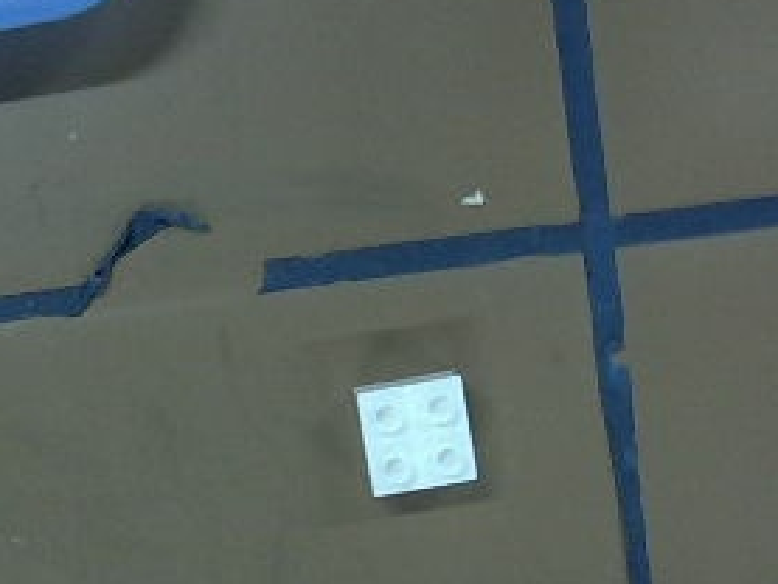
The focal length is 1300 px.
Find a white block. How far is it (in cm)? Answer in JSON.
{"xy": [414, 419], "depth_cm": 38.3}
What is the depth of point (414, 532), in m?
0.404
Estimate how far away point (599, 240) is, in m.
0.399
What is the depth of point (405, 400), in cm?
38.3
